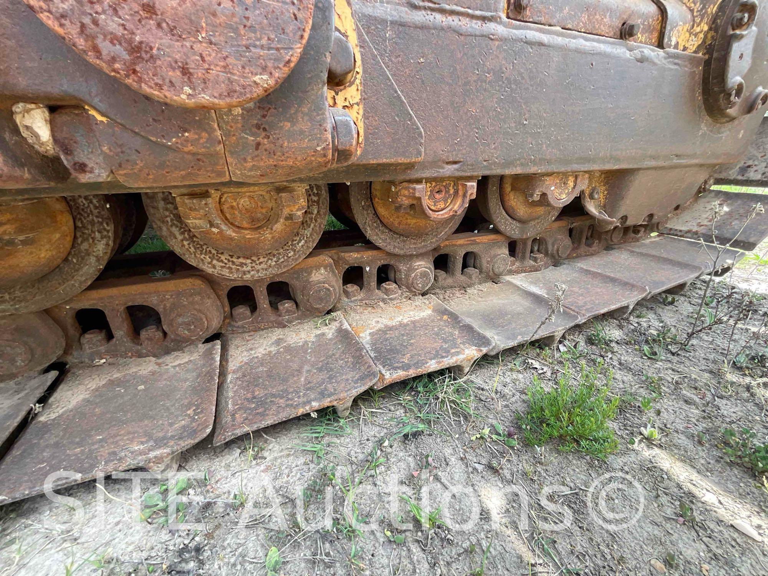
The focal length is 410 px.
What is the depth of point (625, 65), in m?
0.680
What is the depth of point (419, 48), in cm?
53.6
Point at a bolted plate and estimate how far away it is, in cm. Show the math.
Position in the image: (288, 374)
Endpoints: (218, 401), (362, 347)
Apparent size = sqrt((362 - 218)^2 + (401 - 347)^2) = 154 px
True size ≈ 22.7 cm
Depth = focal length * true size / apparent size = 410 * 22.7 / 154 = 60.4 cm
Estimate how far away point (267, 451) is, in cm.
54.1
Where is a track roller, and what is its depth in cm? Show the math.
Position in the image: (241, 227)
Endpoints: (155, 229), (324, 224)
Apparent size = sqrt((324 - 155)^2 + (229 - 224)^2) = 169 px
True size ≈ 24.9 cm
Depth = focal length * true size / apparent size = 410 * 24.9 / 169 = 60.4 cm
